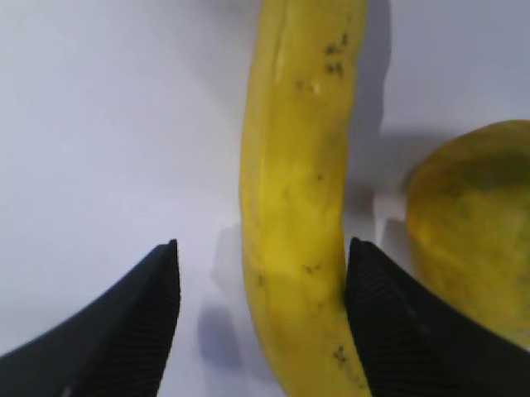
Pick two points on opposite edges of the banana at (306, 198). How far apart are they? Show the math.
Real span ≈ 3.3 cm
Edges: (240, 199), (343, 198)
Apparent span = √((343 − 240)² + (199 − 198)²) = 103 px
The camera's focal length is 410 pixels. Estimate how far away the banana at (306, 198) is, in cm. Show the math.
Distance = focal length × real span ÷ apparent span = 410 × 3.3 ÷ 103 = 13.1 cm
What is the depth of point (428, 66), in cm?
17.4
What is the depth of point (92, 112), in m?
0.150
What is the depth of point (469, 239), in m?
0.124
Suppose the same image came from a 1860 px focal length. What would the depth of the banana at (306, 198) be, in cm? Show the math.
Distance = focal length × real span ÷ apparent span = 1860 × 3.3 ÷ 103 = 59.6 cm
